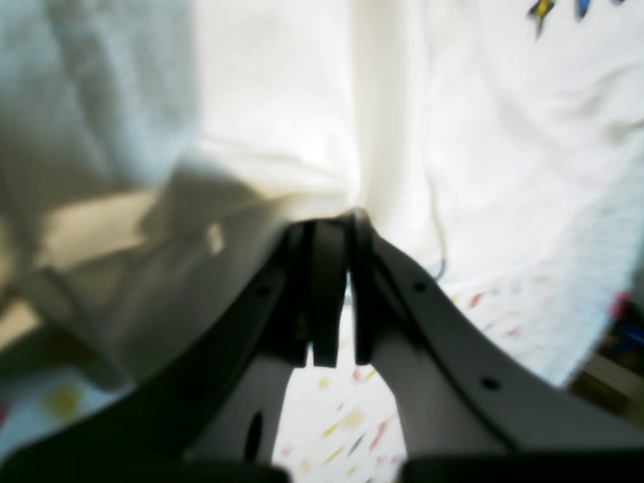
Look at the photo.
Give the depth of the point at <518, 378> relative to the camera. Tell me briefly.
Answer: The point at <518, 378> appears at a camera distance of 6cm.
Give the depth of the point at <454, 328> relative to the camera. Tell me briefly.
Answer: The point at <454, 328> appears at a camera distance of 7cm.
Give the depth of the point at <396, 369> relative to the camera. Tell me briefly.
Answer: The point at <396, 369> appears at a camera distance of 8cm.
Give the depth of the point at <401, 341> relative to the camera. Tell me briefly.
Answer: The point at <401, 341> appears at a camera distance of 8cm.
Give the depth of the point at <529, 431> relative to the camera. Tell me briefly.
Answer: The point at <529, 431> appears at a camera distance of 5cm.
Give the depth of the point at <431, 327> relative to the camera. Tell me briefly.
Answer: The point at <431, 327> appears at a camera distance of 7cm.
